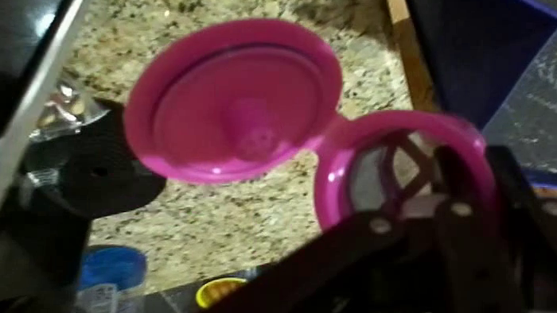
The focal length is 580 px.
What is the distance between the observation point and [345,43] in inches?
20.28

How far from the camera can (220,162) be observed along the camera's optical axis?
0.18 m

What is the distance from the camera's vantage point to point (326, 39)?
0.51 metres

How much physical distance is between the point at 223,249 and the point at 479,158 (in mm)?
573

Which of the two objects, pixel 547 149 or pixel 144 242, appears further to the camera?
pixel 144 242

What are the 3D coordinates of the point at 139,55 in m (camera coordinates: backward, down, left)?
(-0.520, -0.087, 0.116)

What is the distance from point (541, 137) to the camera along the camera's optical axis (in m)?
0.45

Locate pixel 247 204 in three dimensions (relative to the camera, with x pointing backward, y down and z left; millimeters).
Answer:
(-650, 52, 32)

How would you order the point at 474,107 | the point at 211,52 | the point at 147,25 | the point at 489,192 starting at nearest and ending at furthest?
1. the point at 489,192
2. the point at 211,52
3. the point at 474,107
4. the point at 147,25

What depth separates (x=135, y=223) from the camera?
66.1 centimetres

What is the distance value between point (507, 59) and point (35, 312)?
366 millimetres

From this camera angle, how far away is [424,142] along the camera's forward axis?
0.530 feet

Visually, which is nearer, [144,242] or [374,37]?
[374,37]

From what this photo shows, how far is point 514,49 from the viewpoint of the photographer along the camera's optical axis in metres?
0.37

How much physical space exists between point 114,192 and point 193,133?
0.43 meters

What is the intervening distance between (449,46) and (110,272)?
1.435 feet

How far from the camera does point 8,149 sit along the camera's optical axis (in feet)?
0.87

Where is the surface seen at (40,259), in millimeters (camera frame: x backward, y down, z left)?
(-563, 90, 206)

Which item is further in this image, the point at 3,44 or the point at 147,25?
the point at 147,25

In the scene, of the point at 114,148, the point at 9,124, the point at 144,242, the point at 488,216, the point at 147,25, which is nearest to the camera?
the point at 488,216

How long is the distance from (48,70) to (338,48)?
275mm

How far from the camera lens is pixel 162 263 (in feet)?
2.33

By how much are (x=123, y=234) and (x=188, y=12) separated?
0.29 m
